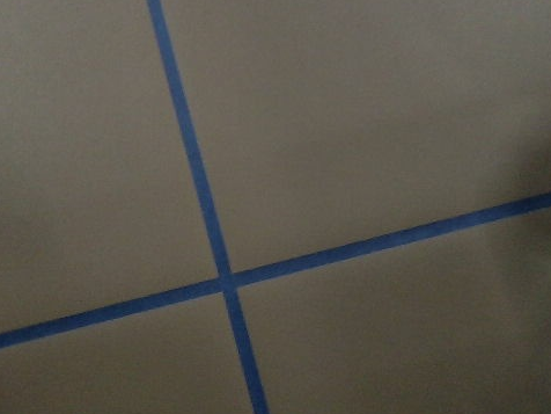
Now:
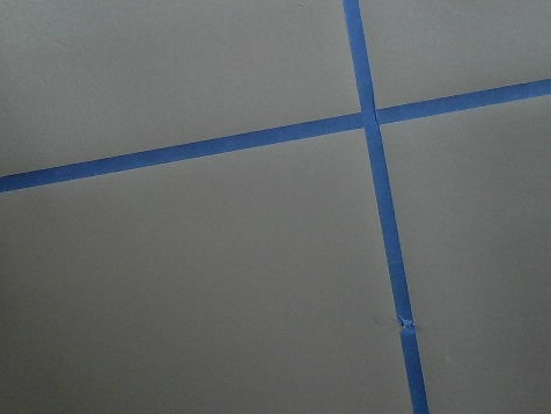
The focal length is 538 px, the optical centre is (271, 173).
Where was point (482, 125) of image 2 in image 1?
[330, 280]
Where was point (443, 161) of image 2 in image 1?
[299, 317]
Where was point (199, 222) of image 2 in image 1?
[74, 398]
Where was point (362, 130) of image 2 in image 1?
[222, 294]
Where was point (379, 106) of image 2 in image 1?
[233, 271]
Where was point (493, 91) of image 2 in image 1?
[337, 247]
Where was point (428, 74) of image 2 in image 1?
[276, 237]
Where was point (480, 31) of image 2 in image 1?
[319, 194]
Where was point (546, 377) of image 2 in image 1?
out of view
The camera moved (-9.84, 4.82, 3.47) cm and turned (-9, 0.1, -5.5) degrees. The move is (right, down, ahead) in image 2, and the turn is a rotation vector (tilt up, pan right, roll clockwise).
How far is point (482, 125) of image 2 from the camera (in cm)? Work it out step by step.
Match in image 1: (330, 280)
Lens distortion: small
Without the rotation = (330, 280) rotated by (9, -0.1, 5.5) degrees = (322, 199)
Shift in x = 322 - 482 = -160 px
Pixels from centre = 322 - 271 = 51 px
Depth = (focal length * move right - pixels from centre * move ahead) / shift = (538 * (-9.84) - 51 * 3.47) / (-160) = (-5293.92 - 176.97) / (-160) = -5470.89 / (-160) = 34.2 cm
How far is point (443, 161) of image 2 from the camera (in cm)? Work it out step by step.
Match in image 1: (299, 317)
Lens distortion: small
Without the rotation = (299, 317) rotated by (9, -0.1, 5.5) degrees = (288, 231)
Shift in x = 288 - 443 = -155 px
Pixels from centre = 288 - 271 = 17 px
Depth = (focal length * move right - pixels from centre * move ahead) / shift = (538 * (-9.84) - 17 * 3.47) / (-155) = (-5293.92 - 58.99) / (-155) = -5352.91 / (-155) = 34.5 cm
